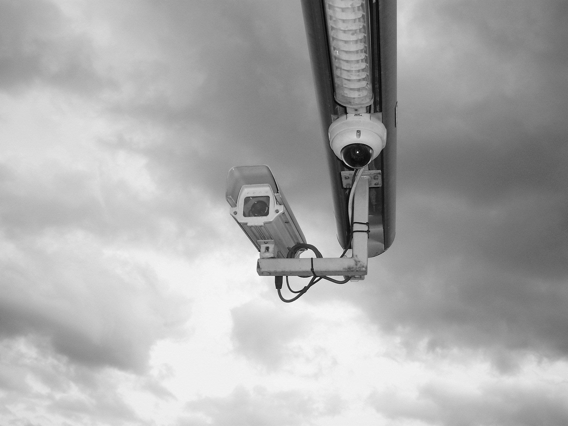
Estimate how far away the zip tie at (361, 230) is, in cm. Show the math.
Edge pixels: (352, 227), (369, 227)
Actual span ≈ 10.5 cm
Apparent span = 369 - 352 = 17 px
Focal length ≈ 520 px
Distance from the camera = focal length · actual span / apparent span = 520 · 10.5 / 17 = 321.2 cm
